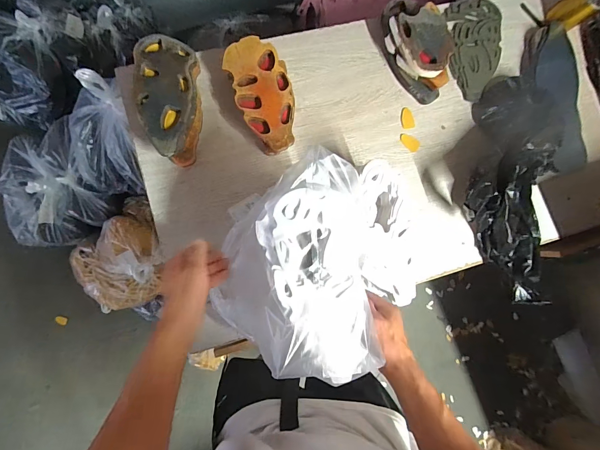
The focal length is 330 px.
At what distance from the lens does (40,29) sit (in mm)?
1002

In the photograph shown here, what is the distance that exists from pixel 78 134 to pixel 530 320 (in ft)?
6.288

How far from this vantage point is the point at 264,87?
59.7 cm

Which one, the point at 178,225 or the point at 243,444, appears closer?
the point at 243,444

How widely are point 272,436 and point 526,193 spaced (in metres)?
0.716

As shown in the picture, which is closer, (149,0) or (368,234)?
(368,234)

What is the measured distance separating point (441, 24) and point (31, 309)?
5.281ft

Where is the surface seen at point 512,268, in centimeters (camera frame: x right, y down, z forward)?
(45.0, 9.2, 72.2)

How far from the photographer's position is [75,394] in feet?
4.132

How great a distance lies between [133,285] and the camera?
0.949 meters

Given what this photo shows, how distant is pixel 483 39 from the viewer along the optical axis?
0.770 metres

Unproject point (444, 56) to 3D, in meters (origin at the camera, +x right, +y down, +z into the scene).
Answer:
(0.290, -0.341, 0.672)

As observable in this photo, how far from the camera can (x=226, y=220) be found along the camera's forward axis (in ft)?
2.124

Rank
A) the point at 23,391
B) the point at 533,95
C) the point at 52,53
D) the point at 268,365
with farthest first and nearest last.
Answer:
the point at 23,391, the point at 52,53, the point at 533,95, the point at 268,365

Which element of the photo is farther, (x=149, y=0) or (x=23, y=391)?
(x=23, y=391)

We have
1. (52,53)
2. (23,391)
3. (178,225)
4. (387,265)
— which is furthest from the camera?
(23,391)

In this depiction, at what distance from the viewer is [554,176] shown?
81.7cm

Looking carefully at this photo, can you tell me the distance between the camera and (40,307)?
121.8cm

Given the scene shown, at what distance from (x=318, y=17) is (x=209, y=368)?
1.488 metres

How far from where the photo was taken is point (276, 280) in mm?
415

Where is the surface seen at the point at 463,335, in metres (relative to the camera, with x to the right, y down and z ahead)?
(0.749, 0.508, 1.556)

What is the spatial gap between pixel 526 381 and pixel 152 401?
1814mm

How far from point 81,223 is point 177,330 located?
0.735 m
